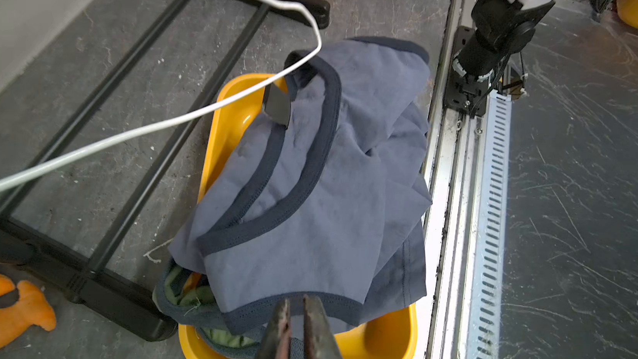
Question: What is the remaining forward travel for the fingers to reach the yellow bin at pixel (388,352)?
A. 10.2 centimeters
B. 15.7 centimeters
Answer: A

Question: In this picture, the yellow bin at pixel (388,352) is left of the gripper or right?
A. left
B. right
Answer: B

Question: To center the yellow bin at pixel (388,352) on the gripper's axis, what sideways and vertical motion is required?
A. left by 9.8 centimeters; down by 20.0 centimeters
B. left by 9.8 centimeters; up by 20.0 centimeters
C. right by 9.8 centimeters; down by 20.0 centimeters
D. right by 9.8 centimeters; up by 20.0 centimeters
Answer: C

